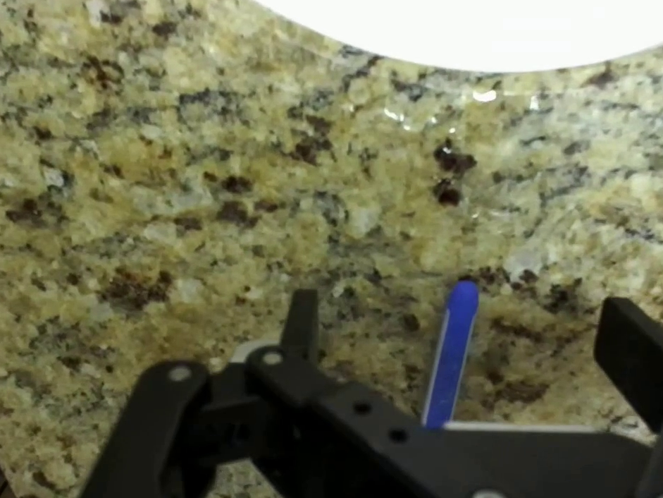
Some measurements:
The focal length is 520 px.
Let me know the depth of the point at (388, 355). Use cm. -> 18.5 centimetres
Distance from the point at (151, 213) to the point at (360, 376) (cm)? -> 9.3 centimetres
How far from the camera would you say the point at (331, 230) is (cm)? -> 17.5 centimetres
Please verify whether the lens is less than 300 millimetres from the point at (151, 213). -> yes
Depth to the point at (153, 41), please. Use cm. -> 16.5 centimetres
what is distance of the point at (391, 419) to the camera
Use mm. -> 88 millimetres
